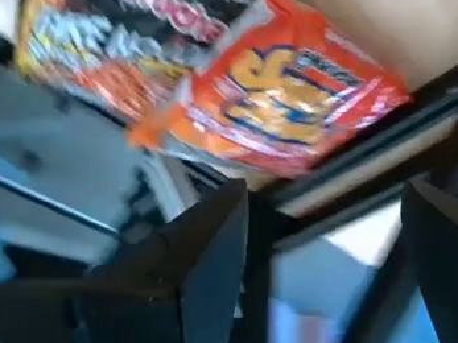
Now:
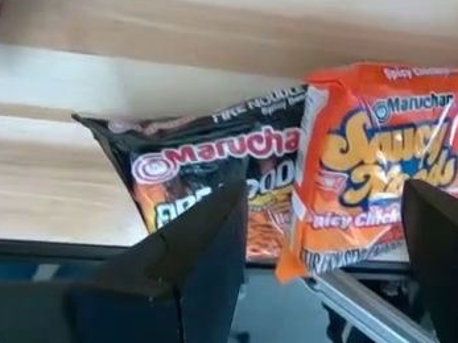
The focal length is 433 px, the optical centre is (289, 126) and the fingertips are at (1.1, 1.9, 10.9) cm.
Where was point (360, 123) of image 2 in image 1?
[282, 59]
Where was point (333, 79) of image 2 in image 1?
[286, 9]
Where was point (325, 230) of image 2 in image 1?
[194, 123]
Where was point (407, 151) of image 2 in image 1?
[298, 101]
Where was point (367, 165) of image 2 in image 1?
[263, 94]
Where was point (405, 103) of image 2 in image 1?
[324, 65]
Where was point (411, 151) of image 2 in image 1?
[301, 103]
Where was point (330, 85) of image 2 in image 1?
[281, 12]
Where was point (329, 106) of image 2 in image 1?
[266, 27]
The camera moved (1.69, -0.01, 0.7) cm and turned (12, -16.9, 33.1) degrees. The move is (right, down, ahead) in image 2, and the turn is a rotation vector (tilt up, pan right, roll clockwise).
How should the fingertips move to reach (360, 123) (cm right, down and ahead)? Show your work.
Match in image 1: (282, 59)
Lens distortion: small
With the camera's turn undone = (282, 59) rotated by (-12, 16.9, -33.1) degrees = (395, 123)
Parallax in x = 395 - 360 = 35 px
Pixels from centre = 395 - 289 = 106 px
Depth = (focal length * move right - pixels from centre * move ahead) / parallax = (433 * 1.69 - 106 * 0.7) / 35 = (731.77 - 74.2) / 35 = 657.57 / 35 = 18.8 cm
Right of the camera = (x - centre x) * depth / focal length = (360 - 289) * 18.8 / 433 = 3.1 cm
Down from the camera = (y - centre y) * depth / focal length = (123 - 126) * 18.8 / 433 = -0.1 cm
Offset = (right, down, depth) - fingertips = (3.1, -0.1, 18.8) - (1.1, 1.9, 10.9) = (2.0, -2.0, 7.9) cm
Between the fingers? no
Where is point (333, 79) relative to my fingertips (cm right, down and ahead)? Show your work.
Match in image 1: (286, 9)
Lens distortion: small
With the camera's turn undone = (286, 9) rotated by (-12, 16.9, -33.1) degrees = (370, 81)
Parallax in x = 370 - 333 = 37 px
Pixels from centre = 370 - 289 = 81 px
Depth = (focal length * move right - pixels from centre * move ahead) / parallax = (433 * 1.69 - 81 * 0.7) / 37 = (731.77 - 56.7) / 37 = 675.07 / 37 = 18.2 cm
Right of the camera = (x - centre x) * depth / focal length = (333 - 289) * 18.2 / 433 = 1.8 cm
Down from the camera = (y - centre y) * depth / focal length = (79 - 126) * 18.2 / 433 = -2.0 cm
Offset = (right, down, depth) - fingertips = (1.8, -2.0, 18.2) - (1.1, 1.9, 10.9) = (0.7, -3.9, 7.3) cm
Between the fingers? no
